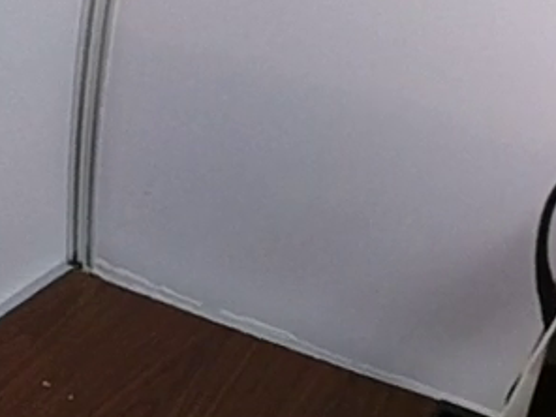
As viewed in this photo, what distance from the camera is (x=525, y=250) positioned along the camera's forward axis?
680mm

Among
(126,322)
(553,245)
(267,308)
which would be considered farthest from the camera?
(267,308)

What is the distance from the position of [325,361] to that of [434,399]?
0.462ft

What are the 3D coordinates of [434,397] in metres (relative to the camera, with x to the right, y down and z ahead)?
(0.193, 0.235, 0.745)

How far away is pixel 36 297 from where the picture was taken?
31.15 inches

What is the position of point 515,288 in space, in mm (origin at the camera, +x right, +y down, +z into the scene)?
(276, 90, 695)

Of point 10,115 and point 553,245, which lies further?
point 10,115

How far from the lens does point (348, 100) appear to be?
71.8cm

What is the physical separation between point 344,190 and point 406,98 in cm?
13.3

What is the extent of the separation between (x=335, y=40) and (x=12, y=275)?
1.650 feet

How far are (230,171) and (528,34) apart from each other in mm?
395

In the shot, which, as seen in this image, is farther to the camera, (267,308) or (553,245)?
(267,308)

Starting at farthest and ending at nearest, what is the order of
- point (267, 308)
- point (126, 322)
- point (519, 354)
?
point (267, 308)
point (126, 322)
point (519, 354)

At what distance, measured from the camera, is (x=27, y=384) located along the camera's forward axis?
638 millimetres

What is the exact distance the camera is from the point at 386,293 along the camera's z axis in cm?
76.4

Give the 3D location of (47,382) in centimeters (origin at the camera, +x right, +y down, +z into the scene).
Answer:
(-25.8, 17.8, 64.9)

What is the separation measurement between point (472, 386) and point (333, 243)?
254 millimetres

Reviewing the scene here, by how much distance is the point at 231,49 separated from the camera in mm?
758

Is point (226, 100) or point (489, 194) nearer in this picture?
point (489, 194)

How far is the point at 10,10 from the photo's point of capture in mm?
668

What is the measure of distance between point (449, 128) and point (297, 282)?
0.916ft

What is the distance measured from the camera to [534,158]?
649mm

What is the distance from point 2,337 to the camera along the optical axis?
70.5 centimetres
